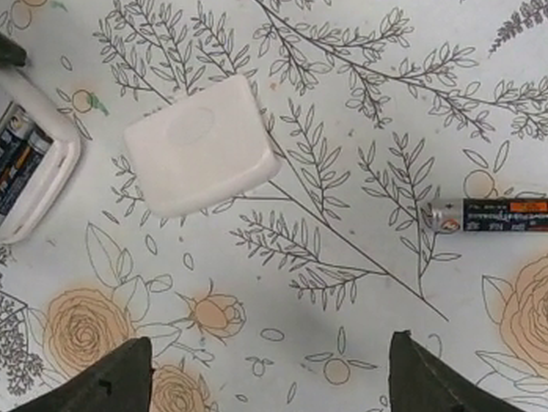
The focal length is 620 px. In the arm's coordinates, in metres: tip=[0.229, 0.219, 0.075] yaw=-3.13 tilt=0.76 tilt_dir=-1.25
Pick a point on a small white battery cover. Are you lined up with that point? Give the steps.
Small white battery cover: at (203, 151)
Spot straight below the gripper: (325, 301)
Error right in the picture ≈ -0.039 m
Error up in the picture ≈ 0.049 m
Picture right, in the arm's axes = (cos(yaw), sin(yaw)) = (cos(-3.13), sin(-3.13)) = (-1.000, -0.012)
Picture up, in the arm's axes = (-sin(yaw), cos(yaw)) = (0.012, -1.000)
Move = error right × picture right + error up × picture up = -0.039 × (-1.000, -0.012) + 0.049 × (0.012, -1.000) = (0.040, -0.049) m
New position = tip + move = (0.229, 0.219) + (0.040, -0.049) = (0.269, 0.170) m
Length of the move = √(0.040² + (-0.049)²) = 0.063 m
Lined up (within 0.02 m)? 0.063 ≥ 0.02, so no
